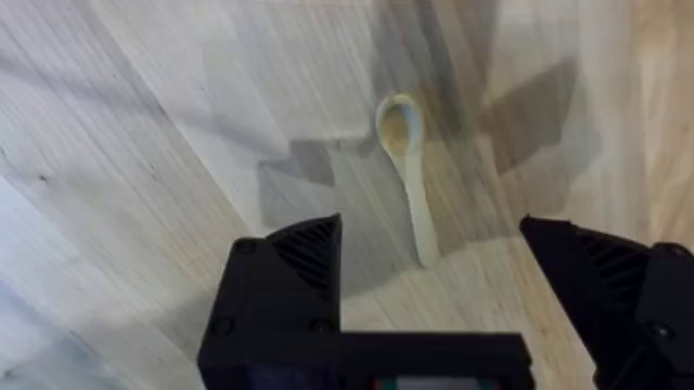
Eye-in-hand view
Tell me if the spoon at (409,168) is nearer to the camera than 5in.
No.
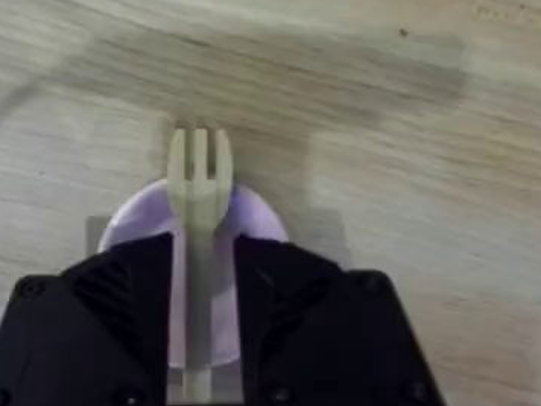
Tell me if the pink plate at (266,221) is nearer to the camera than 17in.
Yes.
